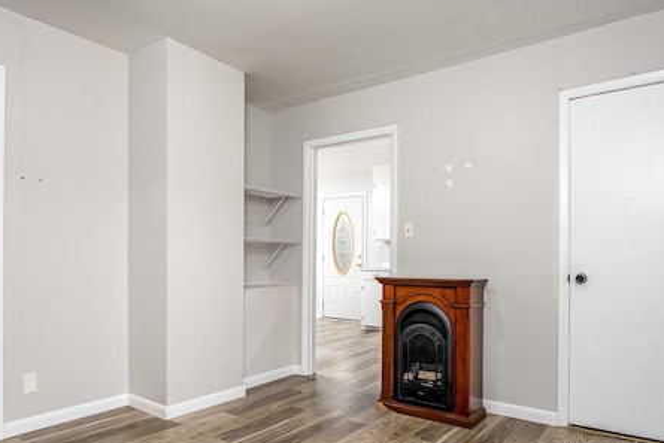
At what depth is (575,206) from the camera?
2916mm

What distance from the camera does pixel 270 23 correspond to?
296cm

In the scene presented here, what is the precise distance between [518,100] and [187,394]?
2.98 meters

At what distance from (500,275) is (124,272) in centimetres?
263

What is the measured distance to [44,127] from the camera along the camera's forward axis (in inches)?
118

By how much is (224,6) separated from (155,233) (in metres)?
1.47

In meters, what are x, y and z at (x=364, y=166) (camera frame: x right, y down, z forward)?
(0.53, -0.87, 7.70)

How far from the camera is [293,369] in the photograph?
4277mm

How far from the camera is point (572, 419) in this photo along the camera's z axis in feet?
9.25

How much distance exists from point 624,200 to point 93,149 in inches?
133

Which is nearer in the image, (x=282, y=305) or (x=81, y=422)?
(x=81, y=422)

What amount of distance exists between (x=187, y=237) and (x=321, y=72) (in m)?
1.61

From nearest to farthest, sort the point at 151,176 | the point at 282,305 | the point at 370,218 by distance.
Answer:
the point at 151,176 < the point at 282,305 < the point at 370,218

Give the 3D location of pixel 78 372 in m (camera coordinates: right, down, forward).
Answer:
(-1.67, 1.00, 3.04)

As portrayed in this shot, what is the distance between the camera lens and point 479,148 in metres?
3.32

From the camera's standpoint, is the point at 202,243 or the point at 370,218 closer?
the point at 202,243

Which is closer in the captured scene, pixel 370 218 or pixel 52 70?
pixel 52 70

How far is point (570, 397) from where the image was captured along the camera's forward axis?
284 cm

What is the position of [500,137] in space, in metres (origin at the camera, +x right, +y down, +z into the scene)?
(1.15, -0.56, 3.23)

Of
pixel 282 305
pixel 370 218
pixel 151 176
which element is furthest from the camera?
pixel 370 218

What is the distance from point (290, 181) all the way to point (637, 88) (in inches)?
109

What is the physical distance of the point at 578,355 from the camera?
284cm

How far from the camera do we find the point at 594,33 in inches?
116
